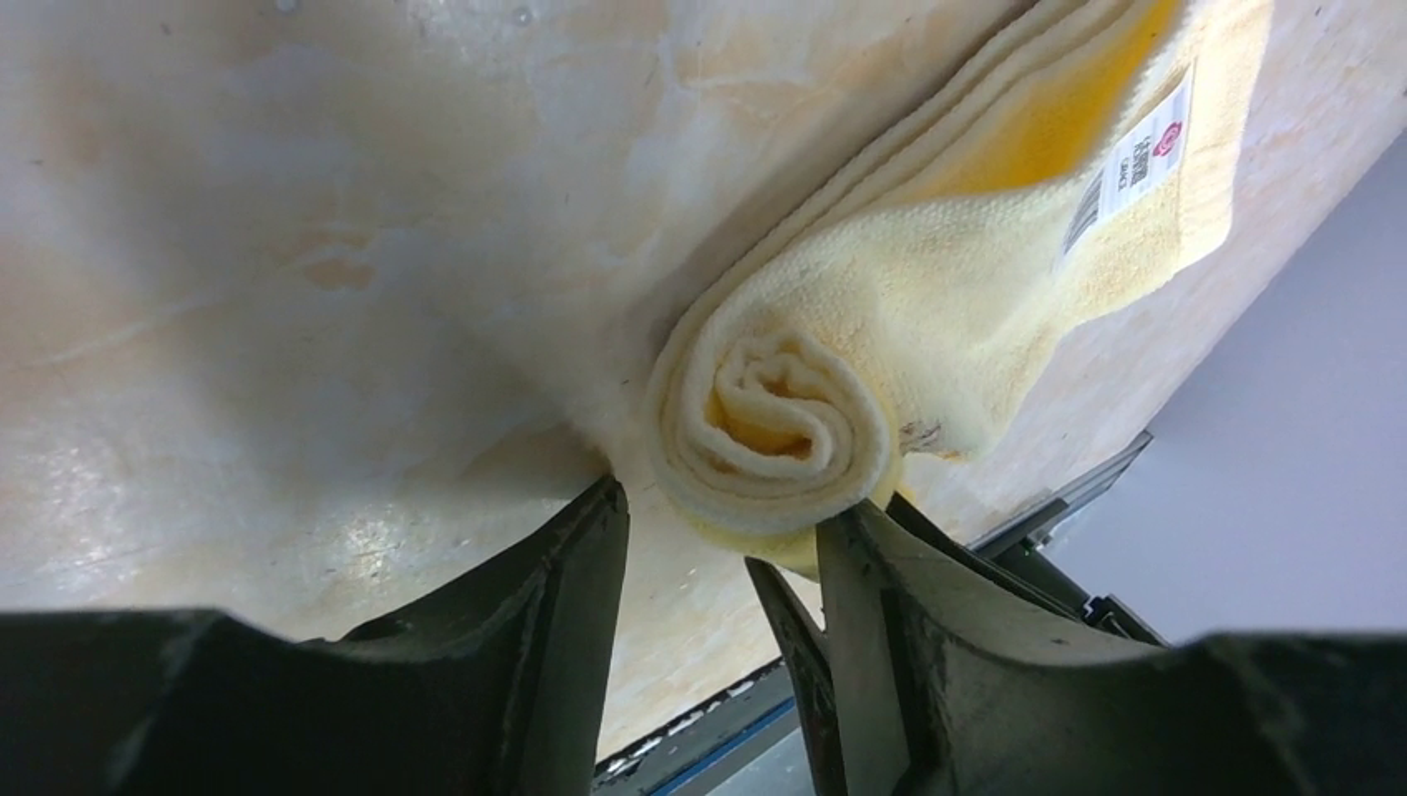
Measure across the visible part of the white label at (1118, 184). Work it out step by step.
Real size ≈ 4.3 cm
Edges: (1064, 240), (1188, 113)
Size in pixels = √((1188 - 1064)² + (240 - 113)²) = 177 px
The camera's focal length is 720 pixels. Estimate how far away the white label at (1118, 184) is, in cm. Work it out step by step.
Distance from the camera = focal length · real size / size in pixels = 720 · 4.3 / 177 = 17.5 cm
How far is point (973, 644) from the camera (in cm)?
6.5
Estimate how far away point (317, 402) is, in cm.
9.3
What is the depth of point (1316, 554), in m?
0.649
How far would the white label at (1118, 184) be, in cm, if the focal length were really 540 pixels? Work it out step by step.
Distance from the camera = focal length · real size / size in pixels = 540 · 4.3 / 177 = 13.1 cm
